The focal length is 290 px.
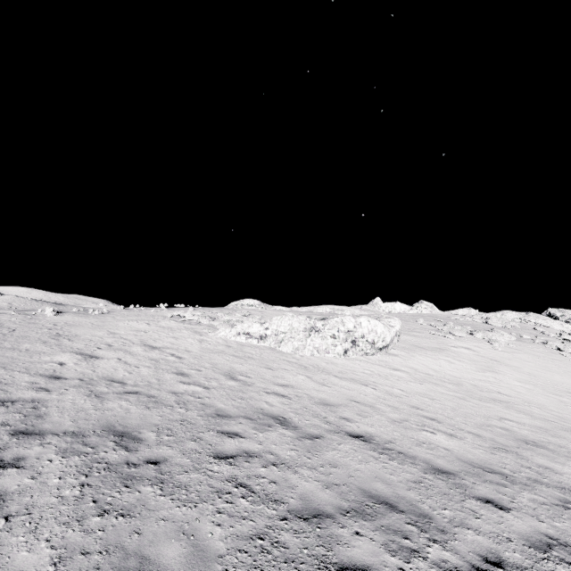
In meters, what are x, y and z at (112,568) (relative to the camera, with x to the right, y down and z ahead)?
(-1.93, 3.17, 3.20)

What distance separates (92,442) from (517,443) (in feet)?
41.6

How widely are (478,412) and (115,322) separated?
70.1 ft

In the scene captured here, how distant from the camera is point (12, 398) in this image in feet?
24.0

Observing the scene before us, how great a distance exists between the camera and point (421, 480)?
6387 millimetres

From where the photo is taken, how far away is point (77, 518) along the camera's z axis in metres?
3.81

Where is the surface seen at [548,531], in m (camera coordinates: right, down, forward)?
(4.93, 4.61, 5.36)

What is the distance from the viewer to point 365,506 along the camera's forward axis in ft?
16.7

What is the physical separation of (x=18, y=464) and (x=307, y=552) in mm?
4870

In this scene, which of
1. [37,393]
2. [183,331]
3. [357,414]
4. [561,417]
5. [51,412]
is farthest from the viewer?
[183,331]

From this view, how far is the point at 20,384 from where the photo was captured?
826 centimetres

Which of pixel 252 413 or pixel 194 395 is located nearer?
pixel 252 413

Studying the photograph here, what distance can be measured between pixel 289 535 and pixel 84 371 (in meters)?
9.53

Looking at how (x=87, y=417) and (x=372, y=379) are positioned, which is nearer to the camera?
(x=87, y=417)

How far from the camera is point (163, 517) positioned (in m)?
4.09

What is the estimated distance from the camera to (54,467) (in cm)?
482

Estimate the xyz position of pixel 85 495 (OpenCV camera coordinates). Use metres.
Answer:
(-2.99, 3.13, 4.26)

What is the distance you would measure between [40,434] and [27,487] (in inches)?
75.8

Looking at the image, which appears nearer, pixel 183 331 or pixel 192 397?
pixel 192 397

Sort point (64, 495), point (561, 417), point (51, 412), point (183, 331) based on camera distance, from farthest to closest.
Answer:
point (183, 331) > point (561, 417) > point (51, 412) > point (64, 495)

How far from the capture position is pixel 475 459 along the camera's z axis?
803 cm

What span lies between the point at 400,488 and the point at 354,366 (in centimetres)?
1066

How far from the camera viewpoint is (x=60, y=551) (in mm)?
3297
